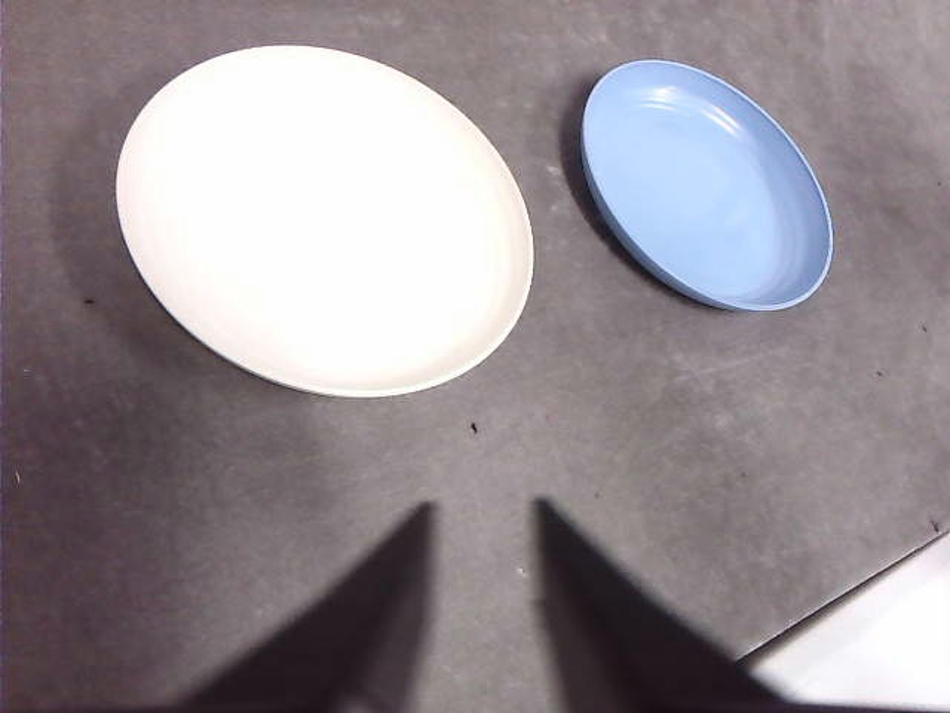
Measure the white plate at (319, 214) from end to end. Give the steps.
Physical span ~ 20.2 cm
Edges: (129, 130), (520, 313)
Span in the image = sqrt((520 - 129)**2 + (313 - 130)**2) = 432 px
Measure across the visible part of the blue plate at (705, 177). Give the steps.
Physical span ~ 20.0 cm
Edges: (597, 82), (809, 294)
Span in the image = sqrt((809 - 597)**2 + (294 - 82)**2) = 300 px
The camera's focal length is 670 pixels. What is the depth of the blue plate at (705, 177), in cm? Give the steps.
Distance from the camera = focal length * physical span / span in the image = 670 * 20.0 / 300 = 44.7 cm
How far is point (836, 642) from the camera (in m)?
0.374
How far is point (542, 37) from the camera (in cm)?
48.7
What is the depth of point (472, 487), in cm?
32.8
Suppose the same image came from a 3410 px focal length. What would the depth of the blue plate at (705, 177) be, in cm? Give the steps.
Distance from the camera = focal length * physical span / span in the image = 3410 * 20.0 / 300 = 227.3 cm
